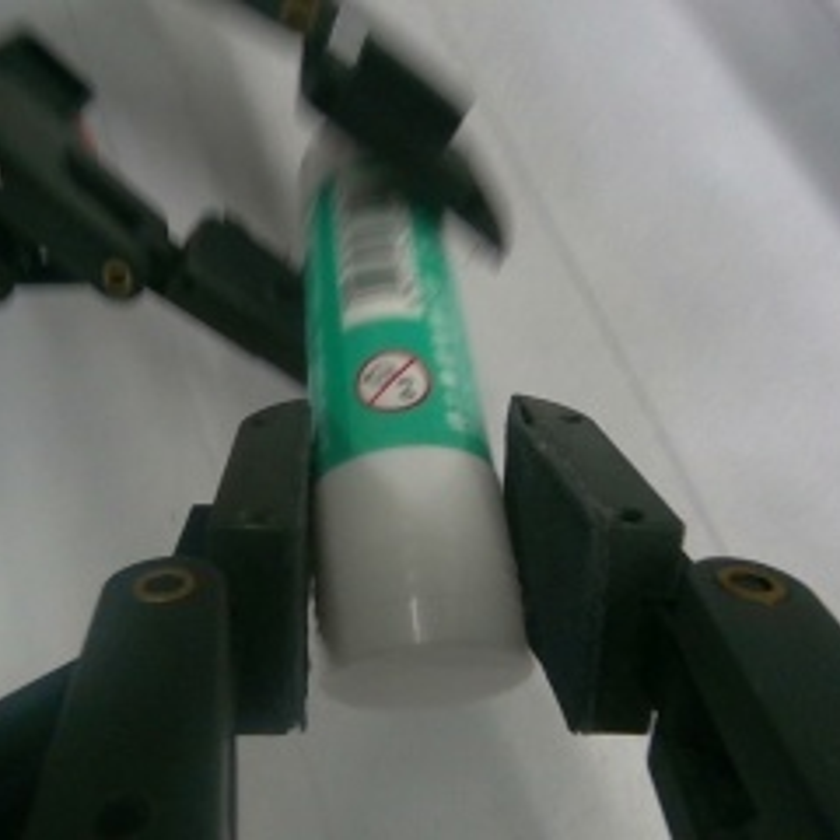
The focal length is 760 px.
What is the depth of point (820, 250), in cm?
15.7
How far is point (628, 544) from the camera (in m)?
0.07
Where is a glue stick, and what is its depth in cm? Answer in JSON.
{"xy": [418, 579], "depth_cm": 7.9}
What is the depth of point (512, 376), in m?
0.17
